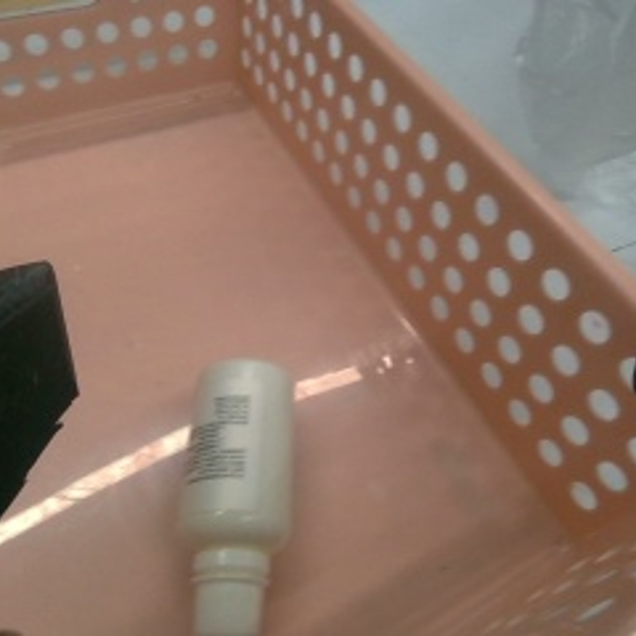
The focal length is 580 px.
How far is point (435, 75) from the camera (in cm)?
32.3
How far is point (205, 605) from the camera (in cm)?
14.1
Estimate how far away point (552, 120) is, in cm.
21.4
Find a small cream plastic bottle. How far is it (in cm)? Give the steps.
Position in the image: (237, 473)
Endpoints: (184, 497), (290, 499)
Span in pixels = sqrt((290 - 184)^2 + (499 - 497)^2) = 106 px
Physical span ≈ 2.8 cm
Depth = focal length * physical span / span in pixels = 580 * 2.8 / 106 = 15.3 cm
